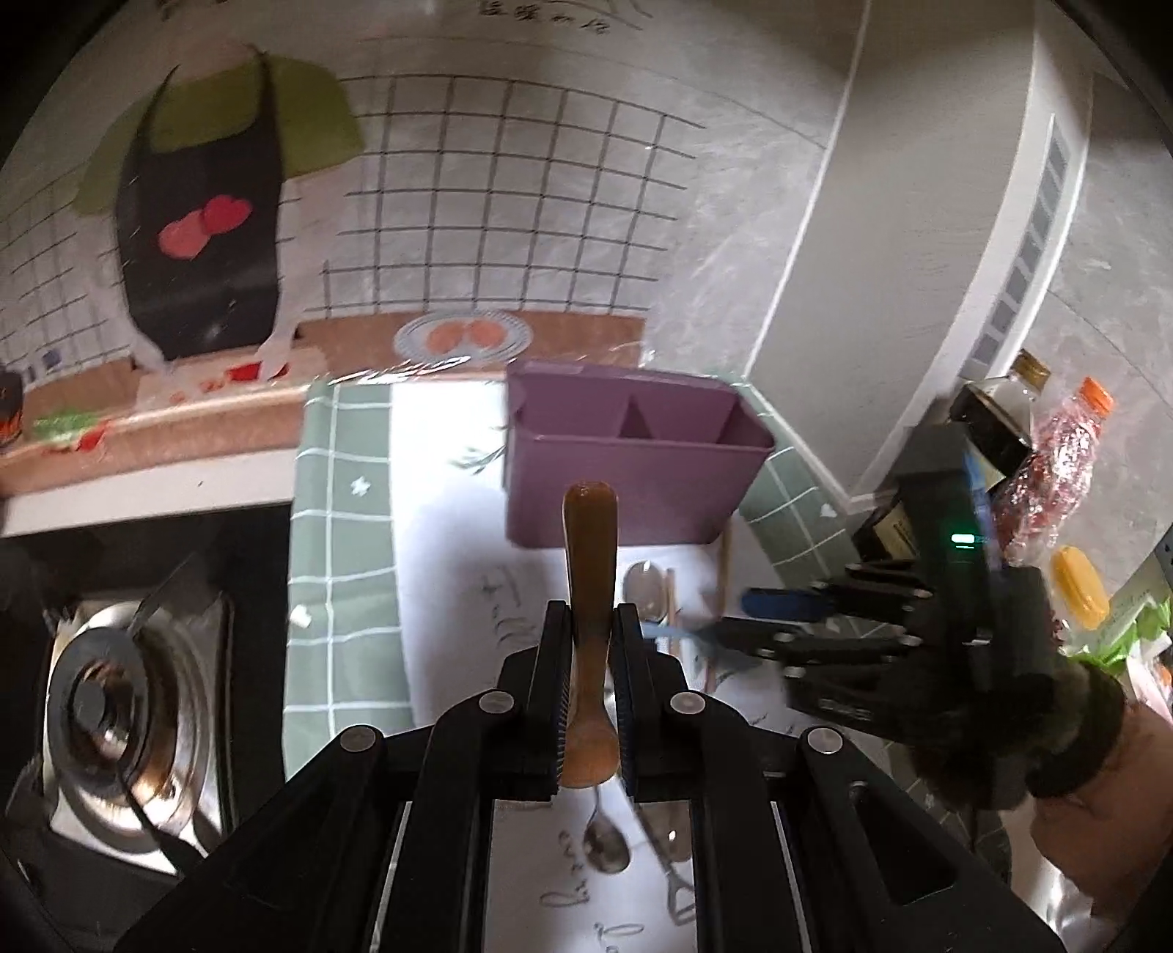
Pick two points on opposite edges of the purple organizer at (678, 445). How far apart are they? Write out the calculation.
Physical span ≈ 13.2 cm
Opposite edges: (638, 544), (641, 369)
Span in the image = √((641 - 638)² + (544 - 369)²) = 175 px
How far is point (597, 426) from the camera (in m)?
0.344
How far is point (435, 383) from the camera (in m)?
0.354
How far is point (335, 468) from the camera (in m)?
0.300
